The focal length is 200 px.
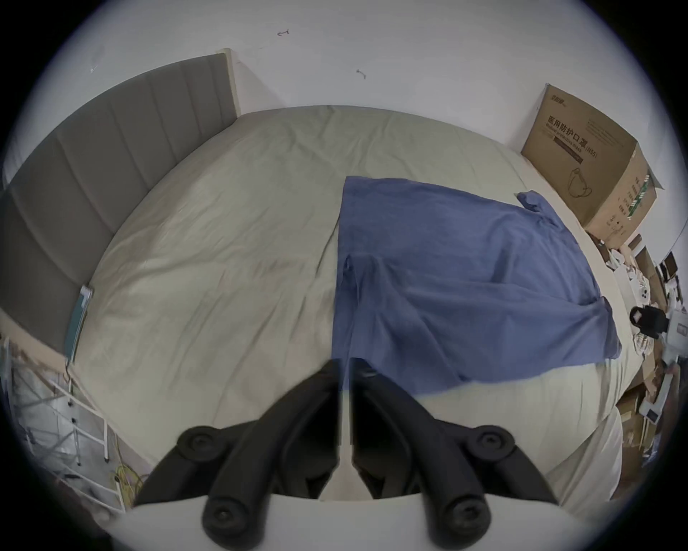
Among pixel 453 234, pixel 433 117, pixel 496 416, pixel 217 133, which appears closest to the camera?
pixel 496 416

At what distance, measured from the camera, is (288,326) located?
20.1cm

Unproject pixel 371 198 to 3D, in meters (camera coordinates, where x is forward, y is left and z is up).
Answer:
(0.310, -0.043, 0.124)

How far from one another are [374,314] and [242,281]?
15.8 cm

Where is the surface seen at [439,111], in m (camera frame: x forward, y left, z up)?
(0.671, -0.439, 0.767)

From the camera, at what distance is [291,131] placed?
489mm

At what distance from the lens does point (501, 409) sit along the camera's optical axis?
0.493 ft

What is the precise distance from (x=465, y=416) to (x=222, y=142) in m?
0.834

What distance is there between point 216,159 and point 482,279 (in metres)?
0.638

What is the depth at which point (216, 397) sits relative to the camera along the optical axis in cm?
15.6

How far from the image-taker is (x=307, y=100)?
693mm

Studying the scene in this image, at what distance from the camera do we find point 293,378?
0.174 m

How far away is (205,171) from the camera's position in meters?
0.377

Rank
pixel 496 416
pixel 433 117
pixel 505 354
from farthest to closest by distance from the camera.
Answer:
pixel 433 117 → pixel 505 354 → pixel 496 416

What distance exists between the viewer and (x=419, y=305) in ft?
0.694

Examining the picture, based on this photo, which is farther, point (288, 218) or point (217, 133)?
point (217, 133)

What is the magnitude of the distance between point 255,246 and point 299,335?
13.7 centimetres

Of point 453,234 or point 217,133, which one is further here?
point 217,133

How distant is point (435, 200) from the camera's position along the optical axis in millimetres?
321

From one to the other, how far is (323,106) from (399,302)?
3.025 ft

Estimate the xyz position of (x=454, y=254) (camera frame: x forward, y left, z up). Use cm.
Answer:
(25.8, -15.4, 3.1)

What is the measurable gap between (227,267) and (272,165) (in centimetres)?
25.8

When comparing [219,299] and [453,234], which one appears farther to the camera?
[453,234]
